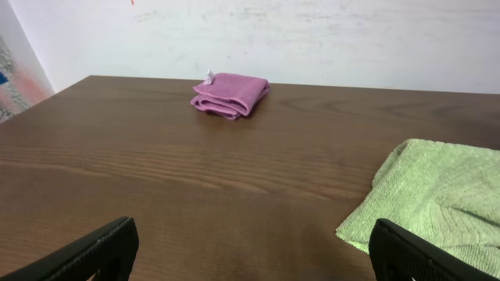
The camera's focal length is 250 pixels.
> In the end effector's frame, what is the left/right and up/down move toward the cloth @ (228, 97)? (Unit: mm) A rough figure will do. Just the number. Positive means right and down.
[-43, 57]
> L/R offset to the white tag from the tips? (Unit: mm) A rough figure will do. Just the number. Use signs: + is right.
-86
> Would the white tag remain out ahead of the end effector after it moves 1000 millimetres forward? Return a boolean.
false
